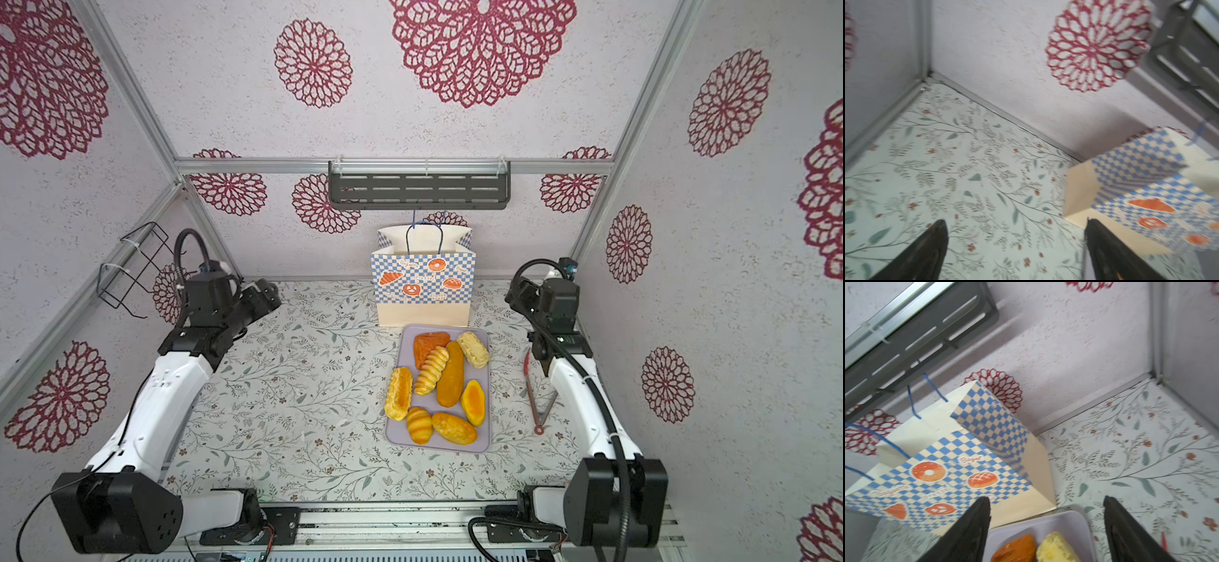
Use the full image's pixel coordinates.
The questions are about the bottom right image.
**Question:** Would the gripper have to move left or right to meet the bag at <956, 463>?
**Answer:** Looks like left.

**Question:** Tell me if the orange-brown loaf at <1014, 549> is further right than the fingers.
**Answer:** No

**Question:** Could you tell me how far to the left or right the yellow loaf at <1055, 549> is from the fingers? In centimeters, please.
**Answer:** My estimate is 1.7 cm right.

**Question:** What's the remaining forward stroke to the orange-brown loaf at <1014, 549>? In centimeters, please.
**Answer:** 12.3 cm forward.

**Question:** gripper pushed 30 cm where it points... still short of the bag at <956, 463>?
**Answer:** No

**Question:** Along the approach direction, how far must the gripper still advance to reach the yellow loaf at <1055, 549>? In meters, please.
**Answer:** Something like 0.092 m.

